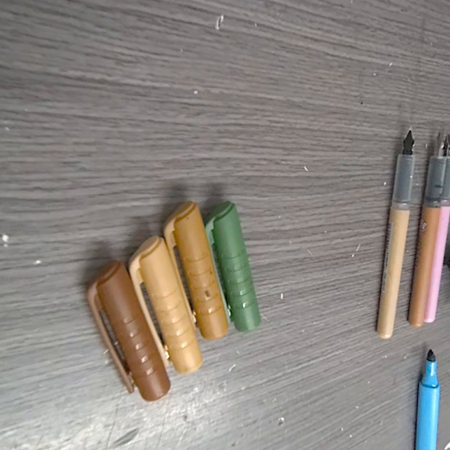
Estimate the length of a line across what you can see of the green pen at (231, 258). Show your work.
Physical size ≈ 5.7 cm
Edges: (218, 206), (249, 330)
Size in pixels = √((249 - 218)² + (330 - 206)²) = 128 px
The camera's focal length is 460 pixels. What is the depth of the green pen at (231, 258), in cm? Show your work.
Depth = focal length · physical size / size in pixels = 460 · 5.7 / 128 = 20.5 cm
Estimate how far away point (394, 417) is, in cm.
34.5
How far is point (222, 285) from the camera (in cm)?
21.0
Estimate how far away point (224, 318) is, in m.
0.21
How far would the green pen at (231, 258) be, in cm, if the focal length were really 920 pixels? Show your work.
Depth = focal length · physical size / size in pixels = 920 · 5.7 / 128 = 41.0 cm
